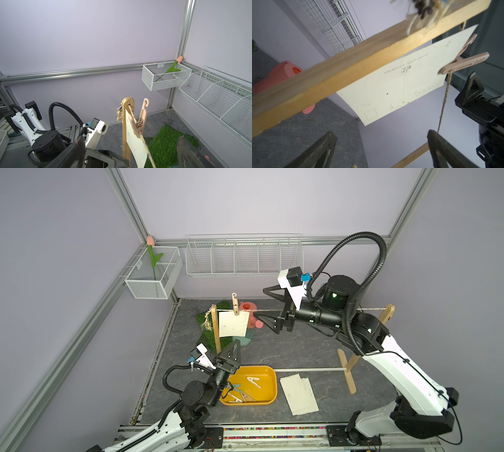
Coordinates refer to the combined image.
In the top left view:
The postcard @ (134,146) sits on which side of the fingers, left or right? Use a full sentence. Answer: In this image, the postcard @ (134,146) sits on the gripper's right.
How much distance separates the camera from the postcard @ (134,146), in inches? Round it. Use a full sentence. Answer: The camera's distance to the postcard @ (134,146) comes out to 10 inches.
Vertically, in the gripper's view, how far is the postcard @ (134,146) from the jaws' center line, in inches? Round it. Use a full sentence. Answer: In the gripper frame, the postcard @ (134,146)'s up/down displacement from the approach line is 6 inches down.
